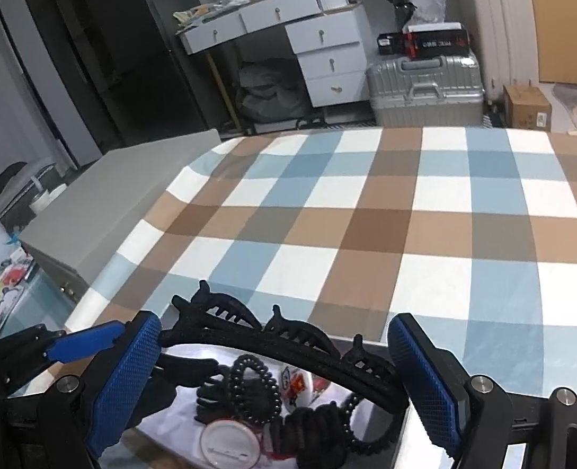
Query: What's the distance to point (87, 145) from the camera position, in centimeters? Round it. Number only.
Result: 246
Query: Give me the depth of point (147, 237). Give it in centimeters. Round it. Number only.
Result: 43
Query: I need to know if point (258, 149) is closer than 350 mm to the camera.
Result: nope
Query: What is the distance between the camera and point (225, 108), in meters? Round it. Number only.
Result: 1.95
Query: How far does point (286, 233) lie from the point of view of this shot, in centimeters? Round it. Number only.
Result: 36
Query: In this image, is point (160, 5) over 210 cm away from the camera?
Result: nope
